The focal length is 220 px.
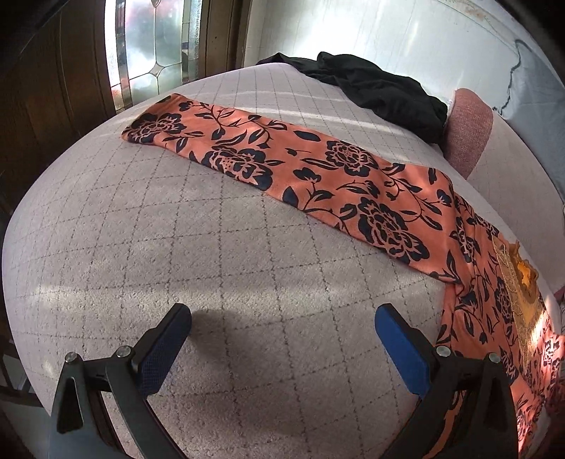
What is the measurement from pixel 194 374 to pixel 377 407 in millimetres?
116

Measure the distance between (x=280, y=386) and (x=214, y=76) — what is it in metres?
0.54

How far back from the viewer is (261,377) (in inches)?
4.10

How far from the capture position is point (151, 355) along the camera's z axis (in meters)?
0.06

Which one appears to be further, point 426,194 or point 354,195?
point 426,194

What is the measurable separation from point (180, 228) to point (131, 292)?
5.9 centimetres

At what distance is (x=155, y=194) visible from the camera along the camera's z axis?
0.16m

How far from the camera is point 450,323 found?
13.5 centimetres

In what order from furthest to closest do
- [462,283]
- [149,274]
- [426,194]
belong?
[426,194], [462,283], [149,274]

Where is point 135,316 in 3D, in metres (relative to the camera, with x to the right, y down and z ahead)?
(-0.090, 0.046, 0.107)

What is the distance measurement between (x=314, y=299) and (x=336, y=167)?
0.477 feet

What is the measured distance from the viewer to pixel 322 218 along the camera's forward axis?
171 mm

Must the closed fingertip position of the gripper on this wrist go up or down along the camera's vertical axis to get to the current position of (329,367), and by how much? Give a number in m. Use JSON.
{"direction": "down", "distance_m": 0.040}

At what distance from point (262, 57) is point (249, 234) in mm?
1034

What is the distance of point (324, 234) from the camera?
0.17m

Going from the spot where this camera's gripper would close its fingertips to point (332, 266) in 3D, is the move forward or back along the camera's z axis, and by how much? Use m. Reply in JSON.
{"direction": "forward", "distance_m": 0.025}

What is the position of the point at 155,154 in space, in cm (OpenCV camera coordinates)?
(-13.5, -9.5, 19.1)

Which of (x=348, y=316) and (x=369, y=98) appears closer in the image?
(x=348, y=316)

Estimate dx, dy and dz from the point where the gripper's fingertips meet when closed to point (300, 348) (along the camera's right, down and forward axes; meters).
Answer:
(0.011, 0.028, -0.013)

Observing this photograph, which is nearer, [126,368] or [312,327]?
[126,368]

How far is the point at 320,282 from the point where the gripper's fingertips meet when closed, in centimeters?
3.2

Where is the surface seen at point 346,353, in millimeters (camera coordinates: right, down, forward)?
(41, 70, 121)

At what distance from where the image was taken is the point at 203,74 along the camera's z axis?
63.5 cm

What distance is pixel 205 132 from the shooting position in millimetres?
216

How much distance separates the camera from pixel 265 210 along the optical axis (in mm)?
173

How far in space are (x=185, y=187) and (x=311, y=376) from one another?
173mm

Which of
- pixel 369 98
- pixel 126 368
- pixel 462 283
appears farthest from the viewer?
pixel 369 98
